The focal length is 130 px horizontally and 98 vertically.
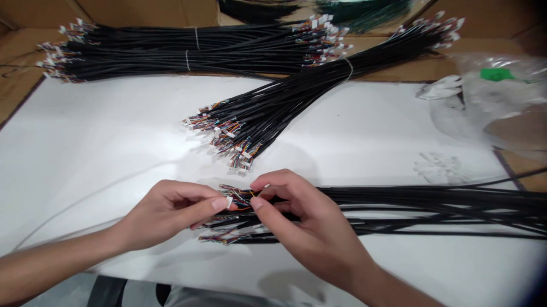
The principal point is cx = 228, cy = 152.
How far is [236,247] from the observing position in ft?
0.559

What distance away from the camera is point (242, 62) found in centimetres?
25.4

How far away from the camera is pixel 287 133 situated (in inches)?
8.95

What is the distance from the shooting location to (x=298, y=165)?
20.7 centimetres

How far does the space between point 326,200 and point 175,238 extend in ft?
0.626

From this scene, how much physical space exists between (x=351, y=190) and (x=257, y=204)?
14.4cm

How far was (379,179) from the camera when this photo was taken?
0.650 ft

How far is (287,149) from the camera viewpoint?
21.6 cm

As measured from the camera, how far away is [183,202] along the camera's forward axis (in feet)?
0.475

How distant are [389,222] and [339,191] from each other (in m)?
0.079

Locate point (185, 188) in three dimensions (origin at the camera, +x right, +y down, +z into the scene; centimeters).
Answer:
(-4.2, 4.7, 13.2)

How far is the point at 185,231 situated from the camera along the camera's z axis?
18.2 cm

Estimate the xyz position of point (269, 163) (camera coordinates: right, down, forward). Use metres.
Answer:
(0.064, 0.022, 0.208)

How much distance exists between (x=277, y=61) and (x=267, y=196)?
31.4cm

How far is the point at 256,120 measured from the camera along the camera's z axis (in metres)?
0.210

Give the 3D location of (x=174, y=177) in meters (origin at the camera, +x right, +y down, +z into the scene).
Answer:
(-0.082, 0.051, 0.208)

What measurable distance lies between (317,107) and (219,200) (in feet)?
0.898
